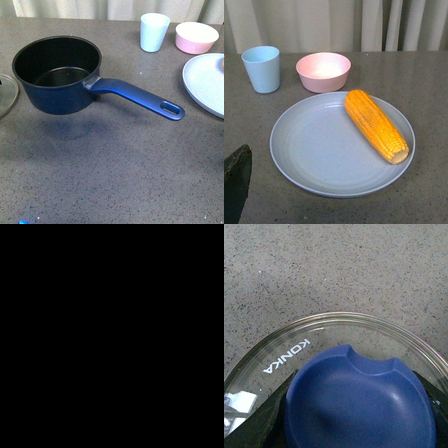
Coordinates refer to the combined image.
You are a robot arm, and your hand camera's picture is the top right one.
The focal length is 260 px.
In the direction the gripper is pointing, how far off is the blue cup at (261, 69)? 0.391 m
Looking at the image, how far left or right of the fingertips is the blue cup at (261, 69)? left 0.157 m
